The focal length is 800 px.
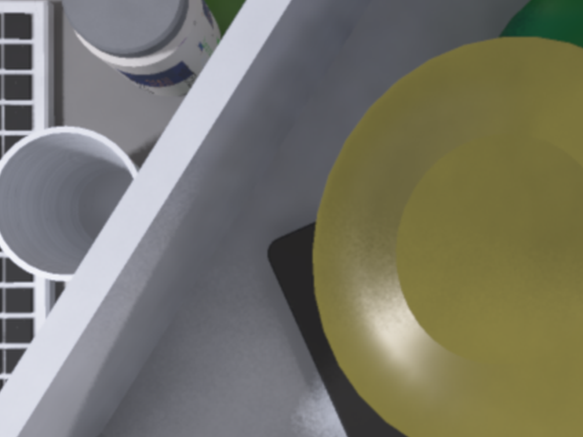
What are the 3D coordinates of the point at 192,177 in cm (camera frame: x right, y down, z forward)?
(-3.9, -1.6, 32.6)

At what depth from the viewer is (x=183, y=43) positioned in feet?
1.424

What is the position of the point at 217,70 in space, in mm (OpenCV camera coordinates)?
(-28, -55, 305)

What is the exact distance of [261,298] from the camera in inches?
20.47

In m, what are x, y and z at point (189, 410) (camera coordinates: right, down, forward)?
(-0.065, 0.124, 0.521)

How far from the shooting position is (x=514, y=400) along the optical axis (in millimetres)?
366

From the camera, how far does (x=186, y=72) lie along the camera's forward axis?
0.478 meters

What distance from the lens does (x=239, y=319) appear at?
1.708ft

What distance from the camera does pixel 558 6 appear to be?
0.479 meters

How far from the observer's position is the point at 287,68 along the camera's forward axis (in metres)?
0.380

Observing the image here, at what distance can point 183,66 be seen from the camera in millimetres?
466

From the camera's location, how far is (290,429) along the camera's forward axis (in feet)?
1.697
